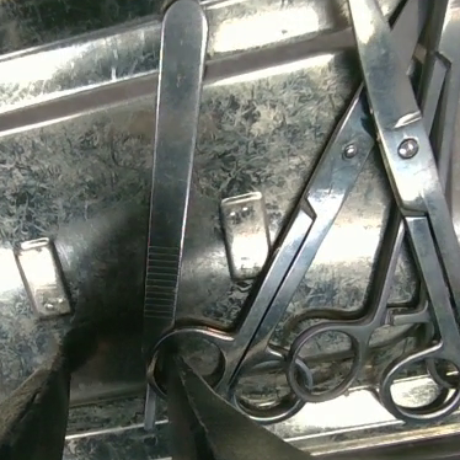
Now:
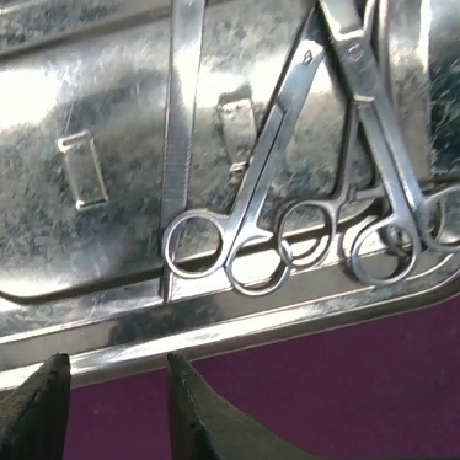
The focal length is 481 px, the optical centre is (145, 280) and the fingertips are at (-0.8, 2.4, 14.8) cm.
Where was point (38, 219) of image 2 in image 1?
out of view
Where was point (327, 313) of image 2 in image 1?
[345, 446]
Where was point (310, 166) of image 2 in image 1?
[336, 281]
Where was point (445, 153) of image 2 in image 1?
out of view
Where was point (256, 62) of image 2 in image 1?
[271, 152]
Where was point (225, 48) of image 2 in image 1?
[230, 134]
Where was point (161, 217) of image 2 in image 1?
[142, 334]
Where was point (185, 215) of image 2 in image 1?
[172, 335]
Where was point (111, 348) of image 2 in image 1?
out of view
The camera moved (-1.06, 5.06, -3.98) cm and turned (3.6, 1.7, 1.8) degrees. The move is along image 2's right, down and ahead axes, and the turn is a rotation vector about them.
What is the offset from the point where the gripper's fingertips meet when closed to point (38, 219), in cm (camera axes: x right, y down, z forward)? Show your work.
Same point in image 1: out of view, so can't triangulate
Depth by eye: about 18.7 cm
Right of the camera = (x - centre x) * depth / focal length = (38 - 145) * 18.7 / 481 = -4.2 cm
Down from the camera = (y - centre y) * depth / focal length = (219 - 280) * 18.7 / 481 = -2.4 cm
From the fingertips = (right, down, depth) - fingertips = (-4.2, -2.4, 18.7) - (-0.8, 2.4, 14.8) = (-3.4, -4.8, 3.9) cm
Between the fingers? no
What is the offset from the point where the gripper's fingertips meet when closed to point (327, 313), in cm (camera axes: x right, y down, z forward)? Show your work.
Same point in image 1: (345, 446)
Lens distortion: small
Corrected for the turn = (345, 446) rotated by (-3.6, -1.7, -1.8) degrees = (339, 472)
Disparity in y = 472 - 313 = 159 px
Pixels from centre = 472 - 280 = 192 px
Depth = (focal length * move down - pixels from centre * move ahead) / disparity = (481 * 5.06 - 192 * (-3.98)) / 159 = (2433.86 - (-764.16)) / 159 = 3198.02 / 159 = 20.1 cm
Right of the camera = (x - centre x) * depth / focal length = (327 - 145) * 20.1 / 481 = 7.6 cm
Down from the camera = (y - centre y) * depth / focal length = (313 - 280) * 20.1 / 481 = 1.4 cm
From the fingertips = (right, down, depth) - fingertips = (7.6, 1.4, 20.1) - (-0.8, 2.4, 14.8) = (8.4, -1.0, 5.3) cm
Between the fingers? no
